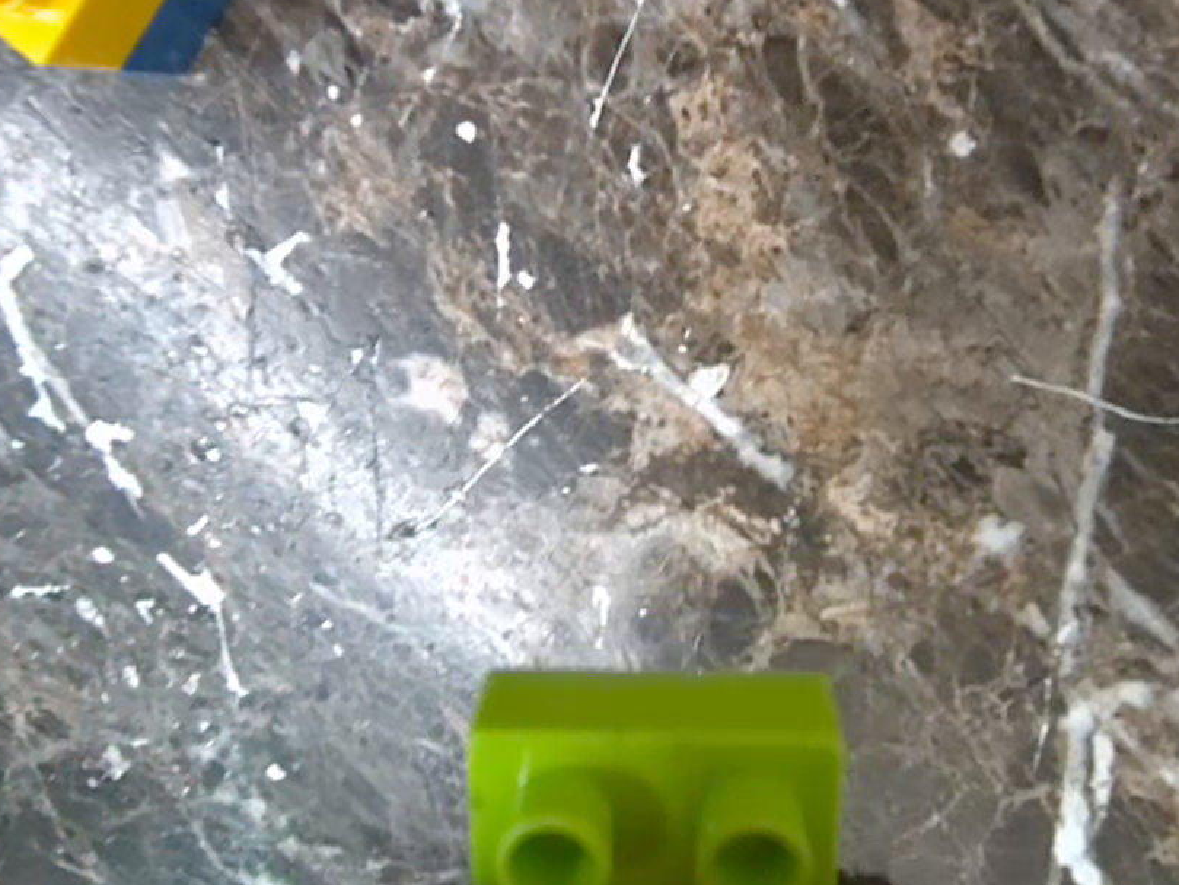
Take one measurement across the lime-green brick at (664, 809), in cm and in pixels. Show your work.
Real span ≈ 3.1 cm
Endpoints: (469, 808), (841, 811)
Apparent span = sqrt((841 - 469)^2 + (811 - 808)^2) = 372 px
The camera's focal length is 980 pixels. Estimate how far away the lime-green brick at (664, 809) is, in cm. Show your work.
Depth = focal length * real span / apparent span = 980 * 3.1 / 372 = 8.2 cm
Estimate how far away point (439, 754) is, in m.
0.201
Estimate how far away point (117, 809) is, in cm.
20.6
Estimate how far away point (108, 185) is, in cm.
17.6
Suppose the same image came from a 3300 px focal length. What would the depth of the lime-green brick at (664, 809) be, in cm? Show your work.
Depth = focal length * real span / apparent span = 3300 * 3.1 / 372 = 27.5 cm
